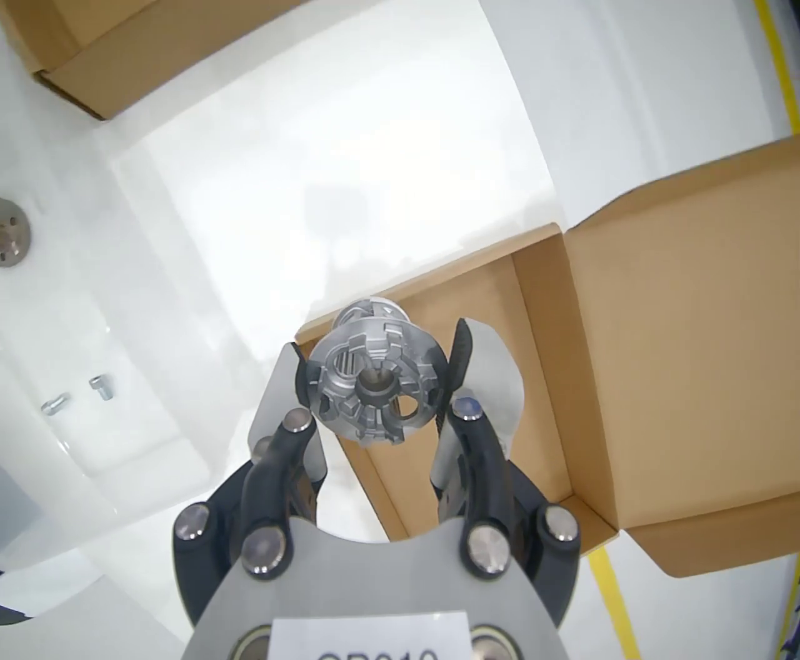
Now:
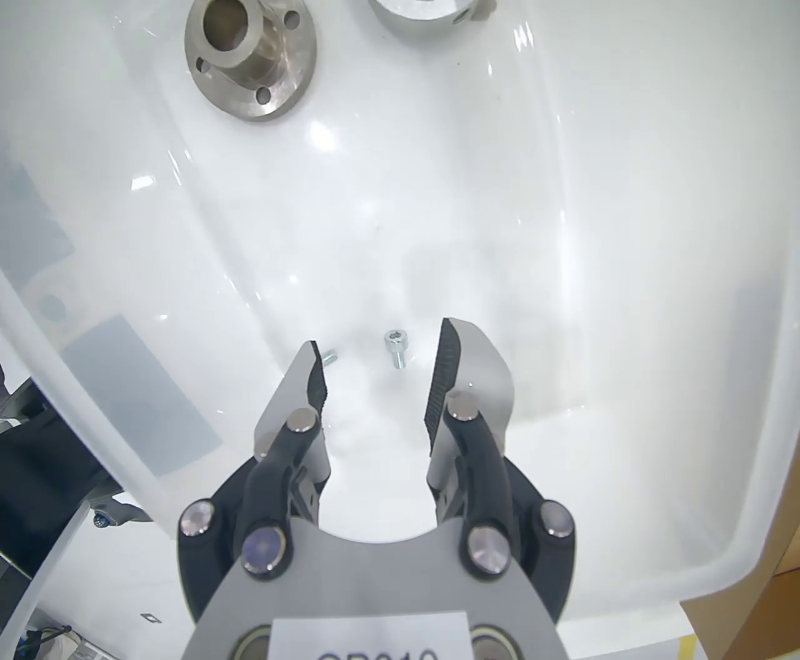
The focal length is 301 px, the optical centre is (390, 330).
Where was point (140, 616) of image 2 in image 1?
out of view
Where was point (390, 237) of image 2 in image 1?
[90, 312]
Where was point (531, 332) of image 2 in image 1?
[194, 358]
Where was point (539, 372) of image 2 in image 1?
[209, 385]
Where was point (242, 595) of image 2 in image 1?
on the gripper
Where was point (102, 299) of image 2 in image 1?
out of view
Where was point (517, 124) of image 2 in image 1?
[146, 243]
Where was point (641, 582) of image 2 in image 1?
hidden
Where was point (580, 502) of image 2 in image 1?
hidden
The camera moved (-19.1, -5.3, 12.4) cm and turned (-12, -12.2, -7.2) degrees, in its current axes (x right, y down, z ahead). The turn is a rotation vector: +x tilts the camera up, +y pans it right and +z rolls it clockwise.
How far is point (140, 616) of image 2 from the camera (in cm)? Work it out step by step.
Match in image 1: out of view, so can't triangulate
Depth by eye ≈ 141.0 cm
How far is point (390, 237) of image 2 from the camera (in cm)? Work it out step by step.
Match in image 1: (90, 312)
Lens distortion: too large to triangulate
Depth by eye ≈ 15.3 cm
